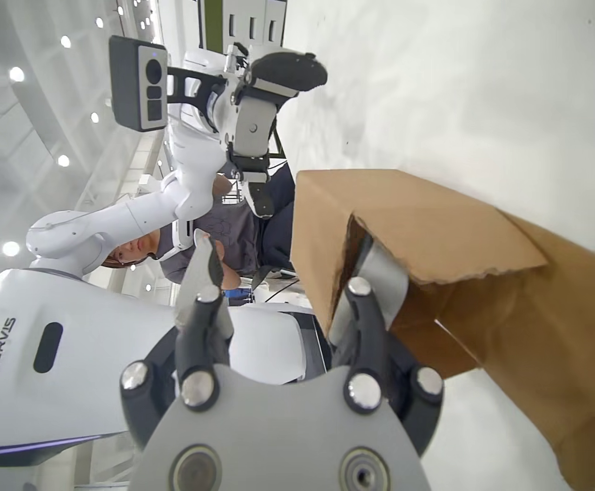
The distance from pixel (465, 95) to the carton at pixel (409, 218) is 82 millimetres.
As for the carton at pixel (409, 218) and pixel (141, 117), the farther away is pixel (141, 117).
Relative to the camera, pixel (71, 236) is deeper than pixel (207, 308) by 328 millimetres.
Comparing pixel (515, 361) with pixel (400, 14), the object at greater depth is pixel (400, 14).
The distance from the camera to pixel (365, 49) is 184 millimetres.
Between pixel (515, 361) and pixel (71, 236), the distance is 627 millimetres.
